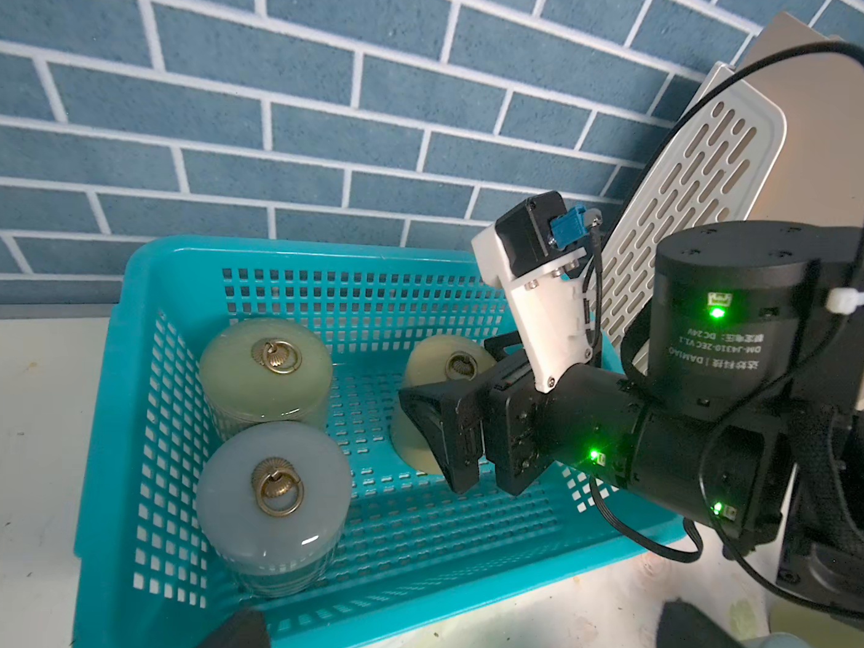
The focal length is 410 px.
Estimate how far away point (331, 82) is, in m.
0.30
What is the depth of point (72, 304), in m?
0.37
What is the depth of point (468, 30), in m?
0.30
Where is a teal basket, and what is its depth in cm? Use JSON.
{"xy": [436, 552], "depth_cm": 32.6}
